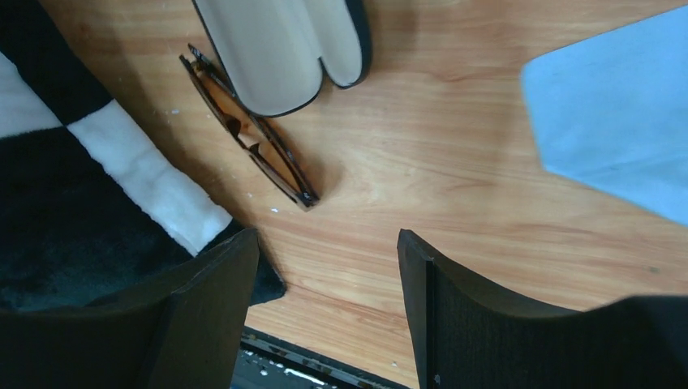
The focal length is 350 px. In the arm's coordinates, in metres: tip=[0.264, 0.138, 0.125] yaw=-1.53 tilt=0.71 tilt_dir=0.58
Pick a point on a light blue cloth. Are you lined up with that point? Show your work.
Light blue cloth: at (617, 113)
Where the gripper would land if lowered vertically: (395, 183)
Gap right in the picture ≈ 0.118 m
Gap up in the picture ≈ 0.051 m
Picture right, in the arm's axes = (cos(yaw), sin(yaw)) = (cos(-1.53), sin(-1.53)) = (0.041, -0.999)
Picture up, in the arm's axes = (-sin(yaw), cos(yaw)) = (0.999, 0.041)
Move = gap right × picture right + gap up × picture up = 0.118 × (0.041, -0.999) + 0.051 × (0.999, 0.041) = (0.056, -0.116) m
Goal = tip + move = (0.264, 0.138) + (0.056, -0.116) = (0.320, 0.022) m
Distance to move = √(0.056² + (-0.116)²) = 0.129 m
Lined up (within 0.02 m)? 0.129 ≥ 0.02, so no
